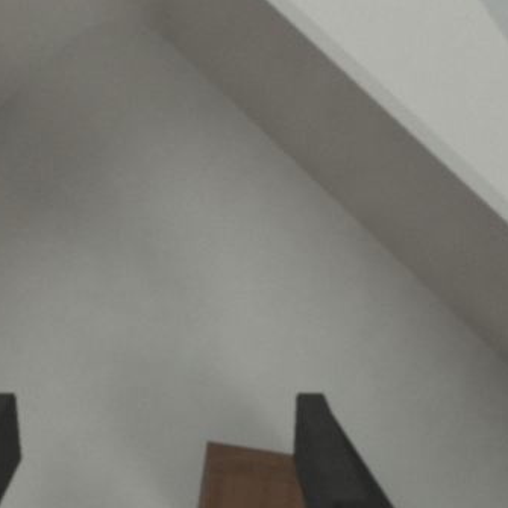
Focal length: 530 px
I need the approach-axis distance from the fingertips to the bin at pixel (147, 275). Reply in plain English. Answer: The along-axis distance from the fingertips to the bin at pixel (147, 275) works out to 1.5 inches.
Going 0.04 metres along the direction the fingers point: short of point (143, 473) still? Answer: No
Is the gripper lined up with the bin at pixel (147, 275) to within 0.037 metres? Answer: Yes
